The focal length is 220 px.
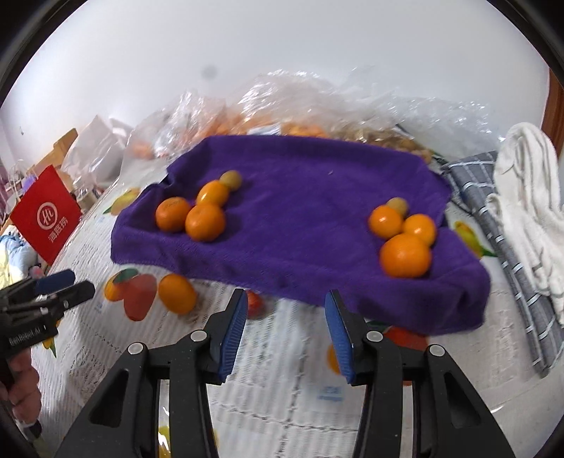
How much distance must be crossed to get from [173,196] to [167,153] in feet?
0.49

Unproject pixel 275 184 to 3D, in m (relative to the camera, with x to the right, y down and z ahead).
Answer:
(-0.014, -0.067, 0.258)

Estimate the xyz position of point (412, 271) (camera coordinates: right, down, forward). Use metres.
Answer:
(0.096, 0.024, 0.145)

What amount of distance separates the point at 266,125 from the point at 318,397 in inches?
14.14

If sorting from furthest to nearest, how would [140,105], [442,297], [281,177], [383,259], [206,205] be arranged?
1. [140,105]
2. [281,177]
3. [206,205]
4. [383,259]
5. [442,297]

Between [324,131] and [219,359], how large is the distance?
336 mm

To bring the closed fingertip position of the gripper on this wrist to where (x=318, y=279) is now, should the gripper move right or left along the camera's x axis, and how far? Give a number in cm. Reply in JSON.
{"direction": "right", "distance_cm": 2.1}

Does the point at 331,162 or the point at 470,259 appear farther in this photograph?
the point at 331,162

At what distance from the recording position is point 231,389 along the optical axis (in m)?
0.12

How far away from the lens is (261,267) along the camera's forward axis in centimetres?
15.2

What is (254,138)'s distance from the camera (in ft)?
0.95

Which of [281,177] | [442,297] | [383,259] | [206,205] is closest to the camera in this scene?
[442,297]

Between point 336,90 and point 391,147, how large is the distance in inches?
4.95

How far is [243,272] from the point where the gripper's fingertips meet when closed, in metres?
0.05

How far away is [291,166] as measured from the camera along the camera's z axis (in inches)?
11.21

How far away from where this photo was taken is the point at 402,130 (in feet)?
0.93

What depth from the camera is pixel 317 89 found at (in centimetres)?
28.7

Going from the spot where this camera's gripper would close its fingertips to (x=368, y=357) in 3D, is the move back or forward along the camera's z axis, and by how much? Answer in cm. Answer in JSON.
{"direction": "back", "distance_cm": 6.0}

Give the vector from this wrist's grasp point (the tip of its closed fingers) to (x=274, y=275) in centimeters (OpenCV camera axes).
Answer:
(-0.9, -1.1, 2.4)

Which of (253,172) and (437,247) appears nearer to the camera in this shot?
(437,247)

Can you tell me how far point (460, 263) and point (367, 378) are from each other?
13.7cm

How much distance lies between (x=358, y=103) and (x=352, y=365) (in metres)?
0.34

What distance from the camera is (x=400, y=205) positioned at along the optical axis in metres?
0.20

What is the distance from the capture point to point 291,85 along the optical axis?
0.958 ft

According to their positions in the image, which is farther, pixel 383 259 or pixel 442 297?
pixel 383 259

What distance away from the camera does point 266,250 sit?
196mm

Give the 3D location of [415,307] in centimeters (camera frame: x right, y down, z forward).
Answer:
(9.4, 5.0, 13.3)
